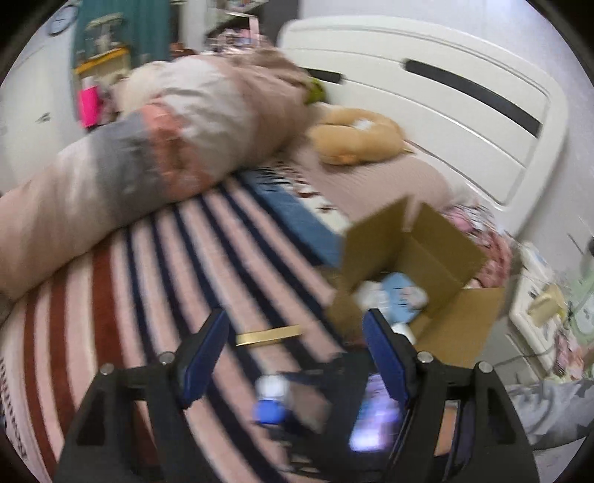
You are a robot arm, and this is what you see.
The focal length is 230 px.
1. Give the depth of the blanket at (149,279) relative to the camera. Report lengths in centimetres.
37.9 cm
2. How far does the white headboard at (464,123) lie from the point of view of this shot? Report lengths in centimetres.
49.1 cm
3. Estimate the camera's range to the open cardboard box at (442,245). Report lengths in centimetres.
28.4 cm
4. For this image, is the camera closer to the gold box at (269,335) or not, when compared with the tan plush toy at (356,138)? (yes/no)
Yes
